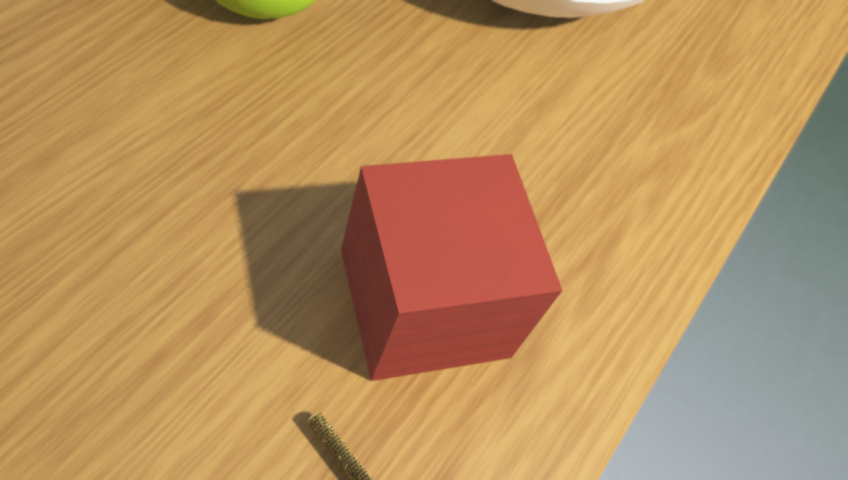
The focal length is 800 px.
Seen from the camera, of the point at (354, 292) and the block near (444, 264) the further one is the point at (354, 292).
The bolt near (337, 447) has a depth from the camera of 25.5 cm.
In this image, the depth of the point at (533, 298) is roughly 24.7 cm.
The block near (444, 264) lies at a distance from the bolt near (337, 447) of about 6.8 cm.
